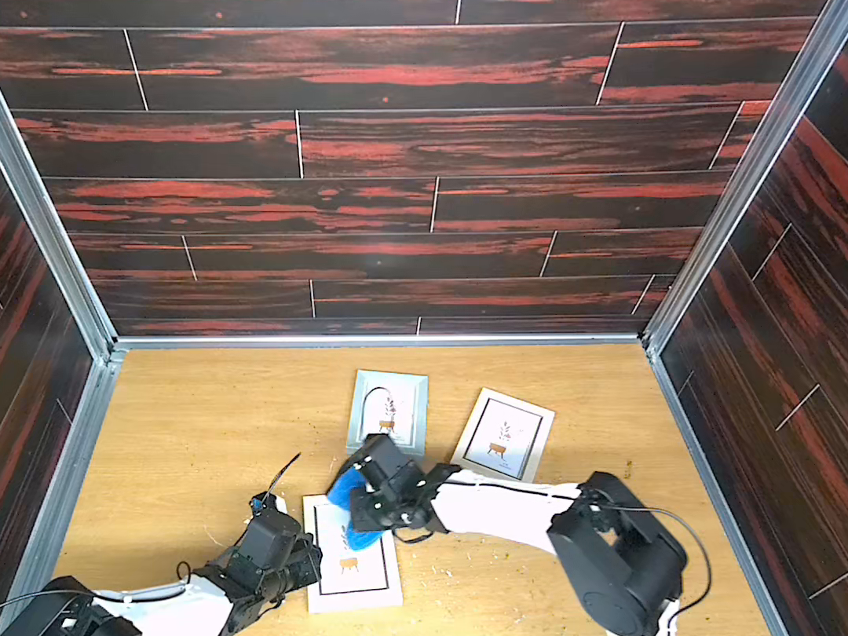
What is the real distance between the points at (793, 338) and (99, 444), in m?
1.174
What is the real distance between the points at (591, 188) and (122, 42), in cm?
76.0
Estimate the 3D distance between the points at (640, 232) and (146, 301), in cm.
96.7
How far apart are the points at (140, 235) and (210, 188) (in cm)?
18.2
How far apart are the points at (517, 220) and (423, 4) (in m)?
0.390
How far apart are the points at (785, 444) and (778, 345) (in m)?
0.154
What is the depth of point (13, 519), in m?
0.951
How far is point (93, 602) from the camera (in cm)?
49.3
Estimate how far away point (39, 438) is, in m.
1.034
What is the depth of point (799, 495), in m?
0.852
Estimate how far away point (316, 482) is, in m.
1.013
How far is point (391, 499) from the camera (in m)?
0.774
